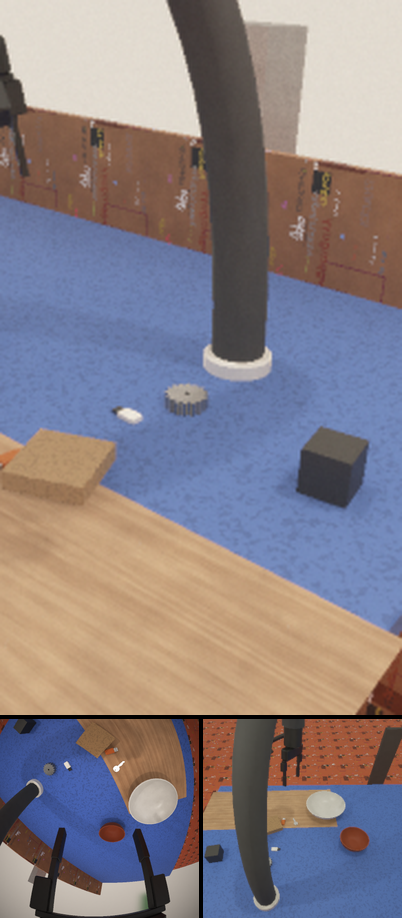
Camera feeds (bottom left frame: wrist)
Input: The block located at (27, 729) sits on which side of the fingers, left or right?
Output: Easy: left.
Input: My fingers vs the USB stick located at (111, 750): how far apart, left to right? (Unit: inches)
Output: It's 1.7 in to the right.
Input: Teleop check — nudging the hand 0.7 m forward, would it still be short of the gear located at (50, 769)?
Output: no
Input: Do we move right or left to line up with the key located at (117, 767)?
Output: Right.
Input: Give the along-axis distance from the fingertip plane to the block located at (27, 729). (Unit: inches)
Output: 11.4 in more.
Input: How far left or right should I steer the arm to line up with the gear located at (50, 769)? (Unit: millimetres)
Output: Close to 168 mm to the left.
